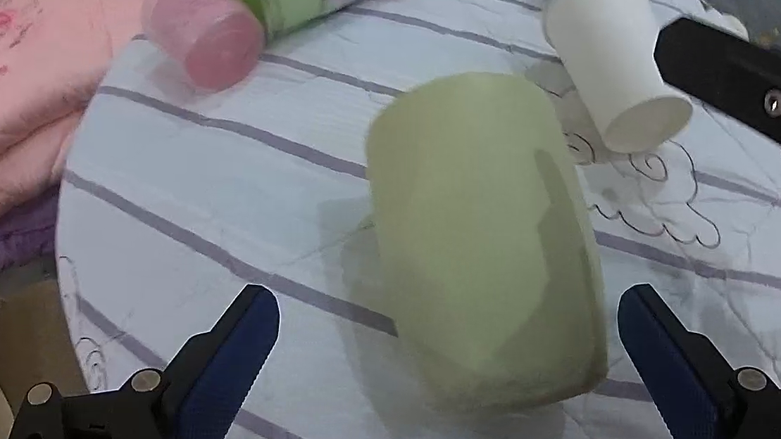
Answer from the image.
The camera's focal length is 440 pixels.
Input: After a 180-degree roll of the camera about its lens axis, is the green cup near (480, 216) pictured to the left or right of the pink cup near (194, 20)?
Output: Left
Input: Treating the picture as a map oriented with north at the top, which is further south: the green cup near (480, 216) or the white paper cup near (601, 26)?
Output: The green cup
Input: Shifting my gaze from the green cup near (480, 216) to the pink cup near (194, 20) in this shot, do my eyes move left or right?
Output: Left
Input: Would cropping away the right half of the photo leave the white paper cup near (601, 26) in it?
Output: No
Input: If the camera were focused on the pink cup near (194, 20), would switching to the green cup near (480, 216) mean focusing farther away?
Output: No
